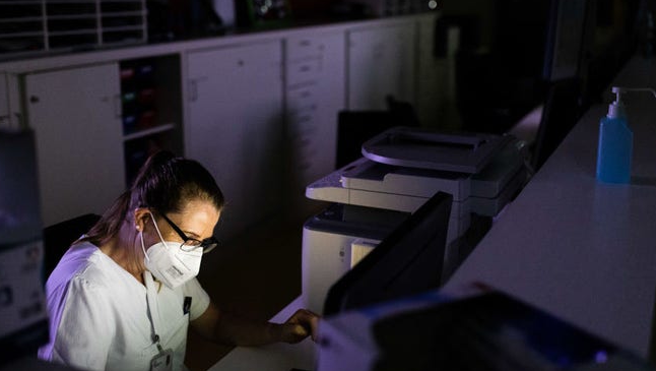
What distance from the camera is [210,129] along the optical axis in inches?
179

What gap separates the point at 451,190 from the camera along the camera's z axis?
1.95m

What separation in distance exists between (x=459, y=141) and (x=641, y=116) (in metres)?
1.01

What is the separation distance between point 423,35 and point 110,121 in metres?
4.37

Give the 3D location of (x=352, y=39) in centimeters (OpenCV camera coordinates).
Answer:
(18, -105, 613)

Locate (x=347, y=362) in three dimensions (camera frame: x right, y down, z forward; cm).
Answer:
(2, 19, 93)

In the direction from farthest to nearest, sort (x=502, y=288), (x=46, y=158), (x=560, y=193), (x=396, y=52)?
(x=396, y=52) > (x=46, y=158) > (x=560, y=193) > (x=502, y=288)

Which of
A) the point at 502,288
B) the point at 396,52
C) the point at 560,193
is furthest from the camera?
the point at 396,52

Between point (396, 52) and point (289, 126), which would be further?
point (396, 52)

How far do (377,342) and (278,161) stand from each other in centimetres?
448

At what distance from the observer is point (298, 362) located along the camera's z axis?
2.02m

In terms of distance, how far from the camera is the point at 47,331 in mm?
1213

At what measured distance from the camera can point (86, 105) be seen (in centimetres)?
360

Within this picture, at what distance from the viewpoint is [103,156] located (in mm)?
3740

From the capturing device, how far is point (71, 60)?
11.4 feet

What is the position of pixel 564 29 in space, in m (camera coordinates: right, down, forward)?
(0.91, -0.60, 3.30)

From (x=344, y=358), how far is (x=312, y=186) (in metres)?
1.14

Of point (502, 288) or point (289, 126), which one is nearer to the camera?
point (502, 288)

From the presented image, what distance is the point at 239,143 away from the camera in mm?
4843

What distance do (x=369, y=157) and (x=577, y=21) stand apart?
1679mm

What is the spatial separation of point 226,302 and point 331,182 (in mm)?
2090

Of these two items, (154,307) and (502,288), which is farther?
(154,307)

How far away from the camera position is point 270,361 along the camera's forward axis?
2019 millimetres
